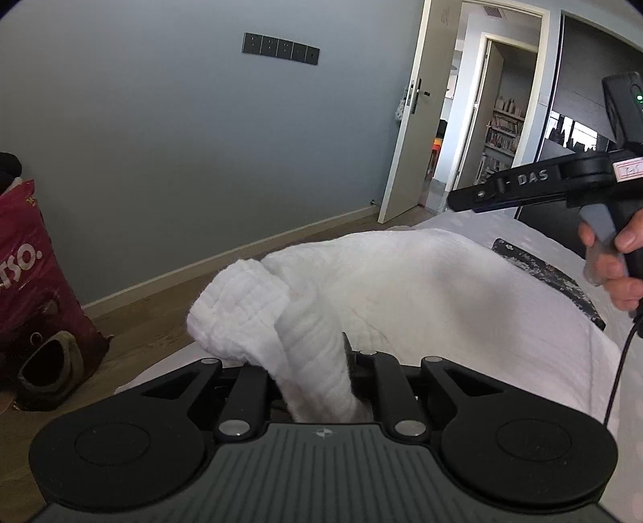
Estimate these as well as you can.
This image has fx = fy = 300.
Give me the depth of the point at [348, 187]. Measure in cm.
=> 185.5 cm
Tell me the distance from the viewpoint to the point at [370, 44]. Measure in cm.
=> 133.3 cm
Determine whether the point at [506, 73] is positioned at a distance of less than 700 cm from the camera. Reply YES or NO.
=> YES
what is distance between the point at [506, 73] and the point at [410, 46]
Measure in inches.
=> 127.8 in
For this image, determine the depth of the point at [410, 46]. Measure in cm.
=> 151.9 cm
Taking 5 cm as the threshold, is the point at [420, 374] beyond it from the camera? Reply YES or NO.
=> YES
